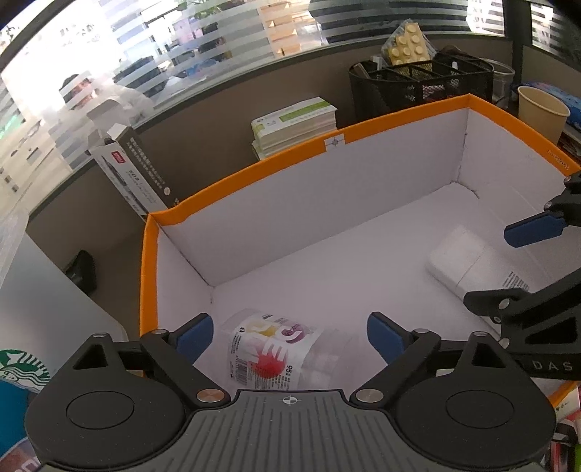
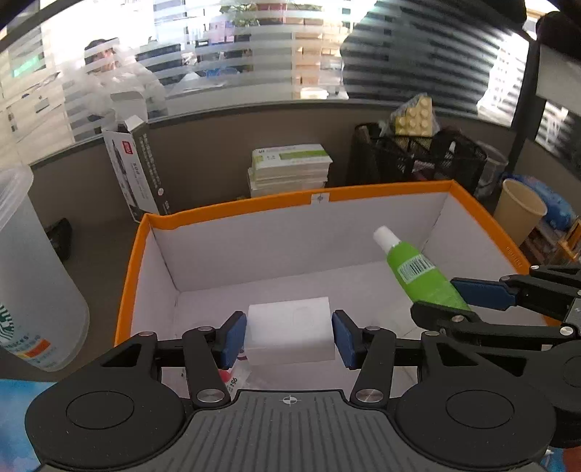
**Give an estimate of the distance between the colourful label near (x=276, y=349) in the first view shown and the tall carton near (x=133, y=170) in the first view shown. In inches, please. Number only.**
8.7

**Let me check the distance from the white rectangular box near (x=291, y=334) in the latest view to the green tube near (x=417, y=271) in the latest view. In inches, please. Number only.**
4.3

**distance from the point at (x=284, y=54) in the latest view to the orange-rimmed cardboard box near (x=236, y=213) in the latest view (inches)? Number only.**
8.6

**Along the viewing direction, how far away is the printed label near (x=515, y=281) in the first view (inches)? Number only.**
6.0

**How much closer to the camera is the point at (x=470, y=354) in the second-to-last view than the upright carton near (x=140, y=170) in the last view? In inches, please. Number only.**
7.3

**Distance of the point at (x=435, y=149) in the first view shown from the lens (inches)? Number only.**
8.0

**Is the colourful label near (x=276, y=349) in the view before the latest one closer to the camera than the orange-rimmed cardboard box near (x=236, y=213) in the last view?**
yep

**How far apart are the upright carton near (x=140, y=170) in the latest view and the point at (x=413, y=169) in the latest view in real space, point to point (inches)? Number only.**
12.1

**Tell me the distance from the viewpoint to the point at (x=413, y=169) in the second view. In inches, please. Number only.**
11.0

